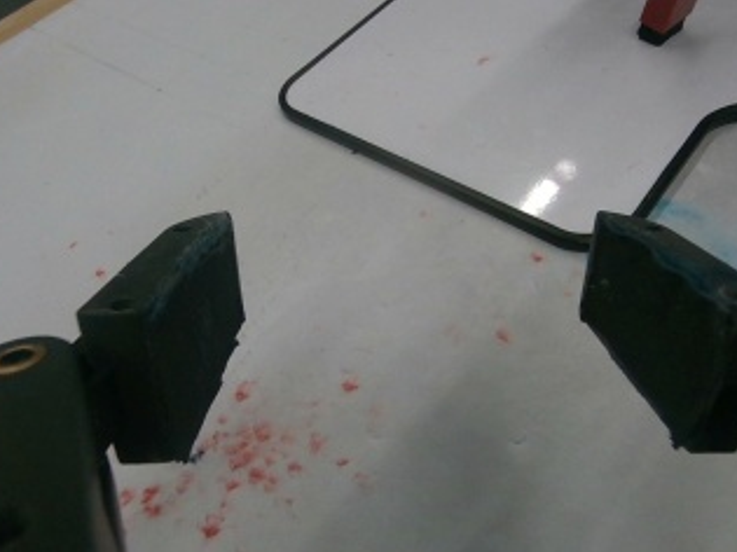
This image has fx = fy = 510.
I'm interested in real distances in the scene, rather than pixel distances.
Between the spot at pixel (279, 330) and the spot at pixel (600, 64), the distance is 15.8 cm.
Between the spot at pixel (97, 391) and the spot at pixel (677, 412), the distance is 8.8 cm.
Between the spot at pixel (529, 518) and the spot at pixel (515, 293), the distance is 6.2 cm.
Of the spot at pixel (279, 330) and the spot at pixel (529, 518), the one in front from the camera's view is the spot at pixel (529, 518).
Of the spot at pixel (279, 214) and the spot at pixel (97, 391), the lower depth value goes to the spot at pixel (97, 391).
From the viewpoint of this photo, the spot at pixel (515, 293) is 15.0 cm away.
